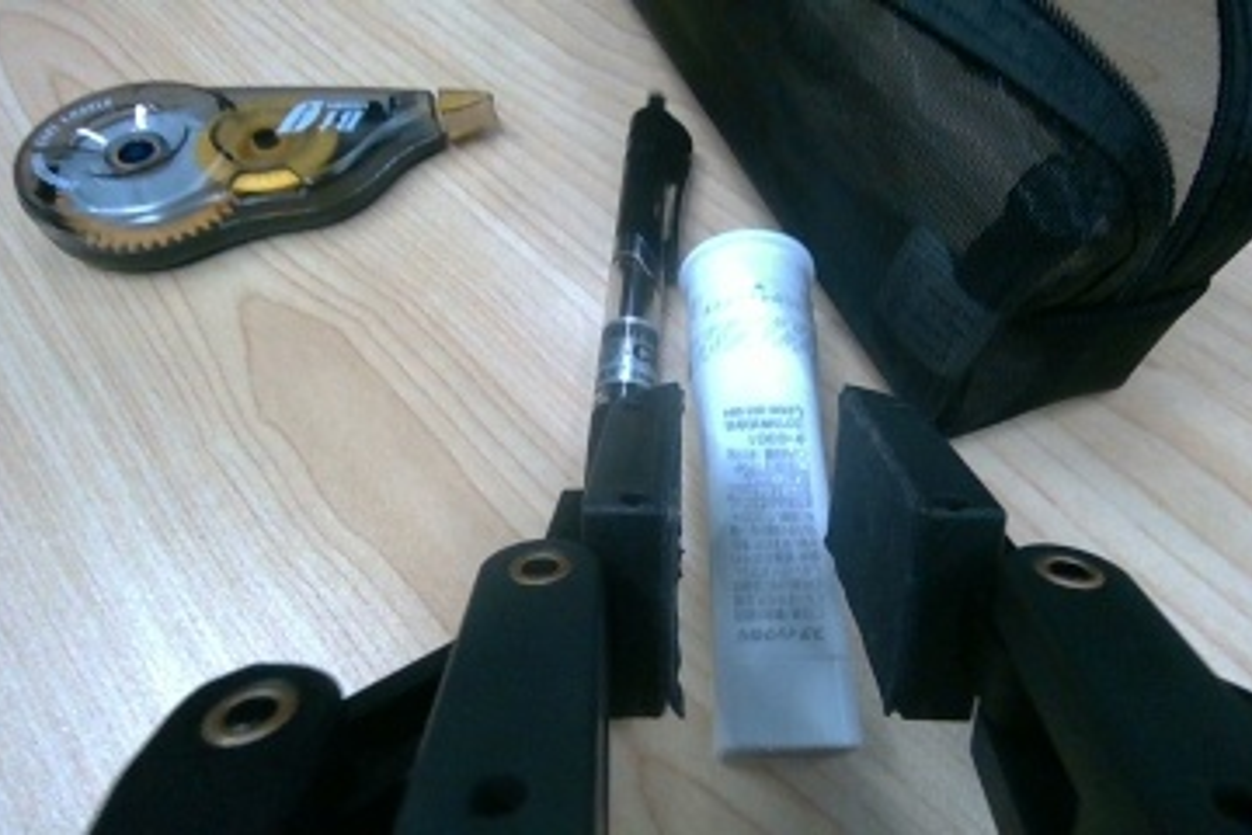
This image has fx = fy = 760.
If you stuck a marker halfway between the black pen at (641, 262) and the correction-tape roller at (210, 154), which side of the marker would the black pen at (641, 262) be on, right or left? Right.
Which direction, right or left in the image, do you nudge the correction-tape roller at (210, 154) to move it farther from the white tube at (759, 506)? Left.
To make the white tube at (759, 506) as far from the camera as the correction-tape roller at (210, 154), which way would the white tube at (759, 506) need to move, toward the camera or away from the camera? Away from the camera.
